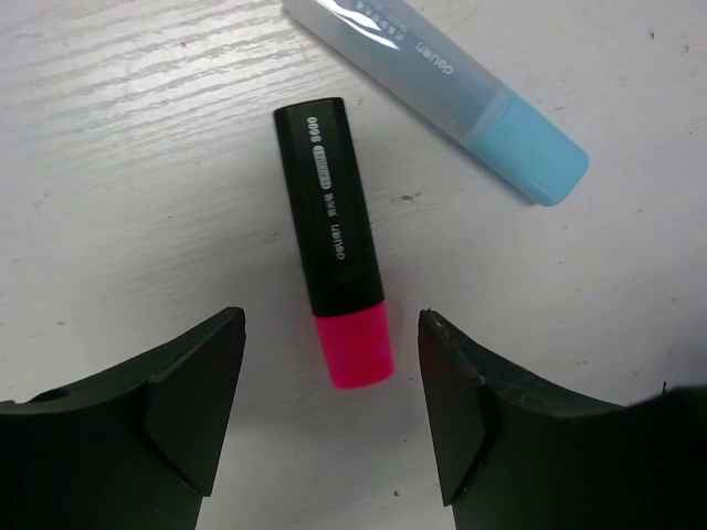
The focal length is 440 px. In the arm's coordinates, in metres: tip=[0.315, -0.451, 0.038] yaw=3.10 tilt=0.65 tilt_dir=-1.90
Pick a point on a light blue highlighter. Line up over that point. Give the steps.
Light blue highlighter: pixel (442, 77)
Spot straight below the gripper: (326, 311)
Error right in the image ≈ 0.038 m
Error up in the image ≈ 0.079 m
Image right, in the arm's axes = (cos(yaw), sin(yaw)) = (cos(3.10), sin(3.10)) = (-0.999, 0.042)
Image up, in the arm's axes = (-sin(yaw), cos(yaw)) = (-0.042, -0.999)
Move = error right * image right + error up * image up = 0.038 * (-0.999, 0.042) + 0.079 * (-0.042, -0.999) = (-0.041, -0.077) m
Goal = tip + move = (0.315, -0.451) + (-0.041, -0.077) = (0.274, -0.528) m
Distance to move = sqrt((-0.041)^2 + (-0.077)^2) = 0.087 m
Lined up before moving (within 0.02 m)? 0.087 >= 0.02, so no
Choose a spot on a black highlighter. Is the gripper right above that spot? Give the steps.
Black highlighter: pixel (331, 232)
Spot straight below the gripper: (326, 311)
Error right in the image ≈ 0.003 m
Error up in the image ≈ 0.029 m
Image right, in the arm's axes = (cos(yaw), sin(yaw)) = (cos(3.10), sin(3.10)) = (-0.999, 0.042)
Image up, in the arm's axes = (-sin(yaw), cos(yaw)) = (-0.042, -0.999)
Move = error right * image right + error up * image up = 0.003 * (-0.999, 0.042) + 0.029 * (-0.042, -0.999) = (-0.004, -0.029) m
Goal = tip + move = (0.315, -0.451) + (-0.004, -0.029) = (0.311, -0.480) m
Distance to move = sqrt((-0.004)^2 + (-0.029)^2) = 0.029 m
Lined up (within 0.02 m)? 0.029 >= 0.02, so no
